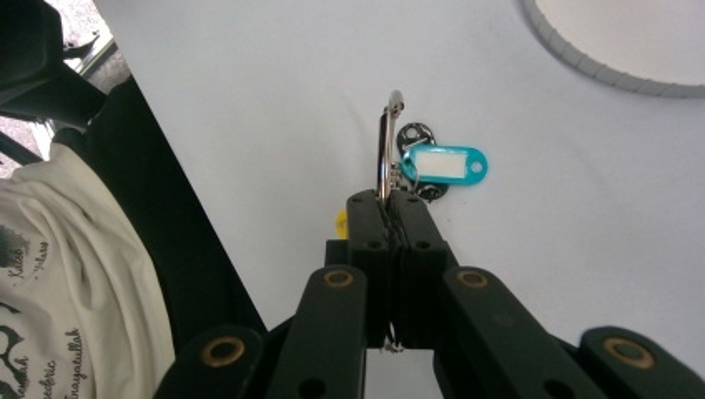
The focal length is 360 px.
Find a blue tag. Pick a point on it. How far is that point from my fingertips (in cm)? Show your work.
Where the fingertips would meet: at (380, 220), depth ≈ 11.2 cm
Blue tag: at (451, 165), depth ≈ 20.9 cm
Forward = object depth - fingertip depth = 20.9 - 11.2 = 9.7 cm
Right of the fingertips ≈ 4.9 cm
Down from the fingertips ≈ -2.6 cm
Total distance = √(forward² + right² + down²) = √(9.7² + 4.9² + (-2.6)²) = 11.2 cm
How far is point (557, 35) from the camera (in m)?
0.19
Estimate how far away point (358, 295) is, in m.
0.07
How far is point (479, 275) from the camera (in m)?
0.08
